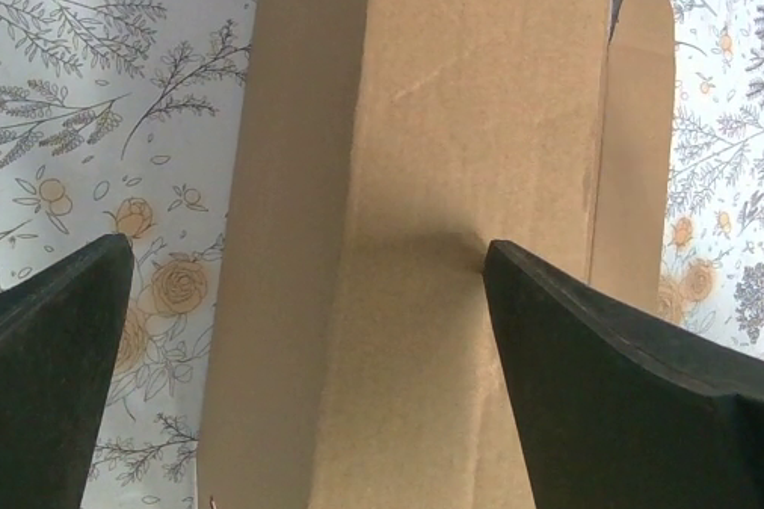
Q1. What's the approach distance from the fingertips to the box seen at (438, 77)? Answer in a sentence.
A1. The fingertips would draw level with the box after a forward move of 1.1 in.

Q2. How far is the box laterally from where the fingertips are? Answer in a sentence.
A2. Laterally, the box lies away from the gripper tips by 1.1 in to the right.

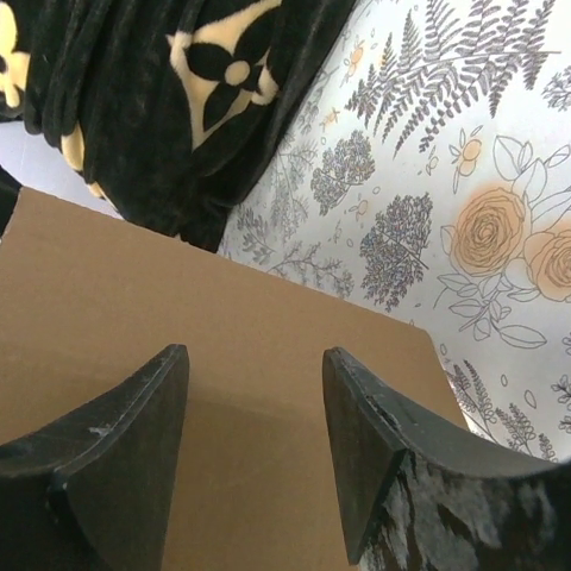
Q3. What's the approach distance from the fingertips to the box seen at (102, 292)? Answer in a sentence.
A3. The fingertips would draw level with the box after a forward move of 1.0 in.

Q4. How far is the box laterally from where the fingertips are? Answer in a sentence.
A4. Laterally, the box lies away from the gripper tips by 1.9 in to the left.

